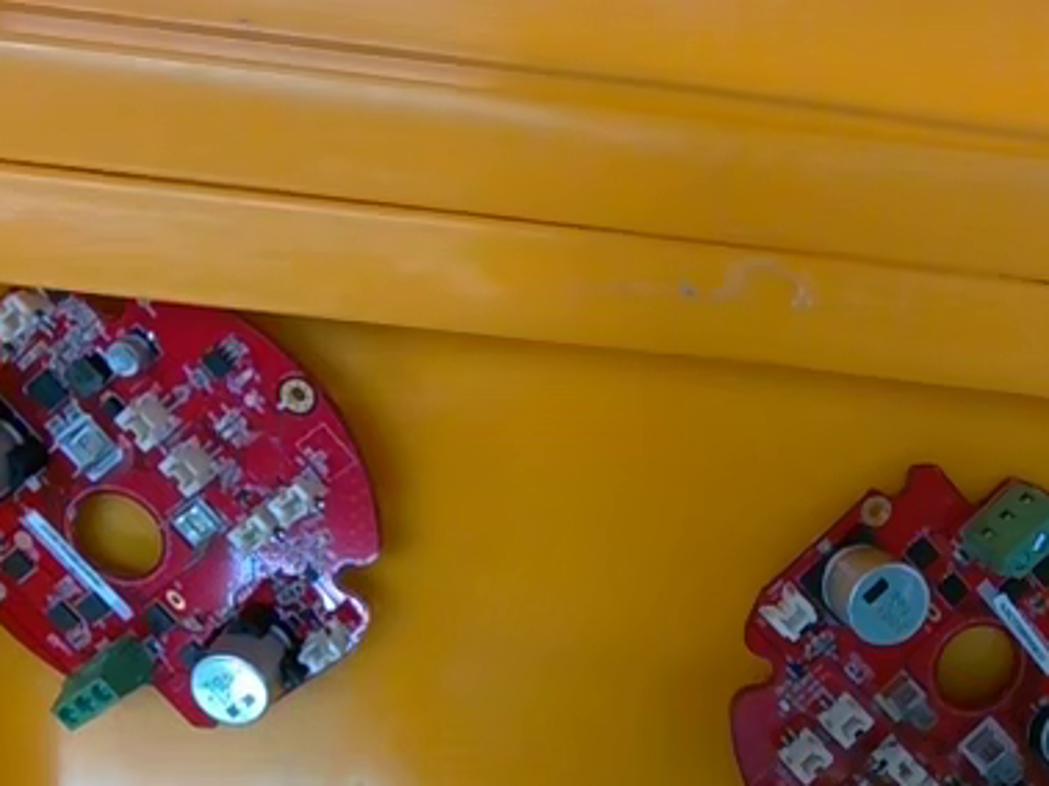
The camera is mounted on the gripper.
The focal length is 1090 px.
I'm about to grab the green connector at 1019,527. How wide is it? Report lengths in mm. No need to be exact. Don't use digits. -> Seventeen millimetres
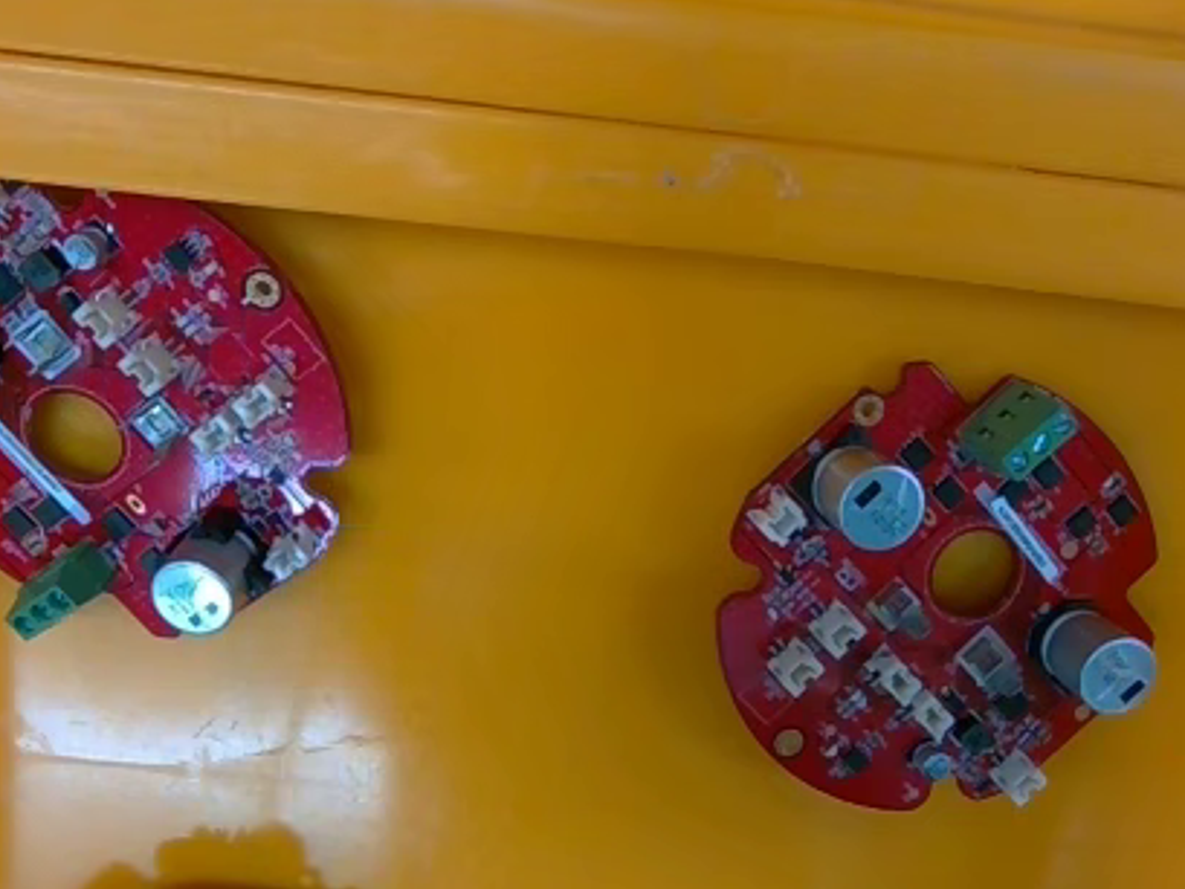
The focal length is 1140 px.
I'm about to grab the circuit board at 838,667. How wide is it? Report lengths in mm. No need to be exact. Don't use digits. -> Ninety-one millimetres
